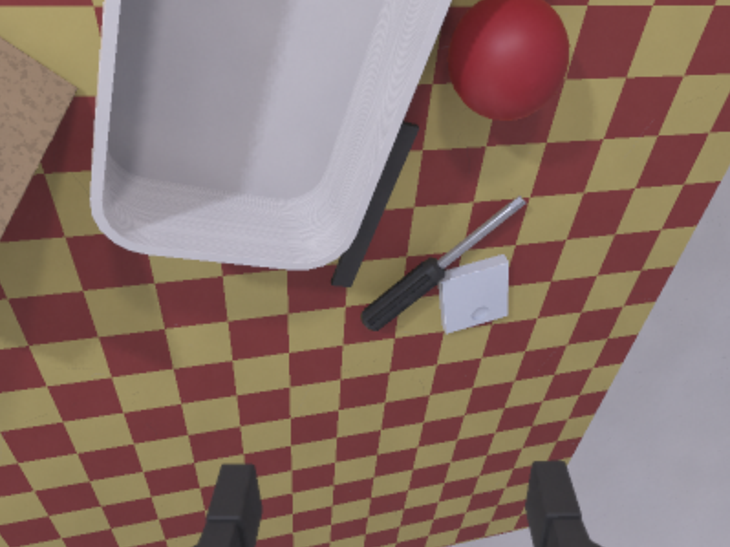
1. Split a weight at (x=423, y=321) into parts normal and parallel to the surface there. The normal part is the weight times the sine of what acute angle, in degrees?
90
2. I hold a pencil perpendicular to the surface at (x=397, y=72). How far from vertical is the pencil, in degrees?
90
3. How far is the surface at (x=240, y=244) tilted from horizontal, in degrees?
90
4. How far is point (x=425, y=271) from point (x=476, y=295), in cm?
6.3
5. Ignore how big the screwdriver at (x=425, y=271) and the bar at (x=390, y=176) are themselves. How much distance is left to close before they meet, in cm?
2.5
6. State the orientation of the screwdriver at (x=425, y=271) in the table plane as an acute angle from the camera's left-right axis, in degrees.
41
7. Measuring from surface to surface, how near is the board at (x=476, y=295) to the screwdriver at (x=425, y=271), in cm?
0.5
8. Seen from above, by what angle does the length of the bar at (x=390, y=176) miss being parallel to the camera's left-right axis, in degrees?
70
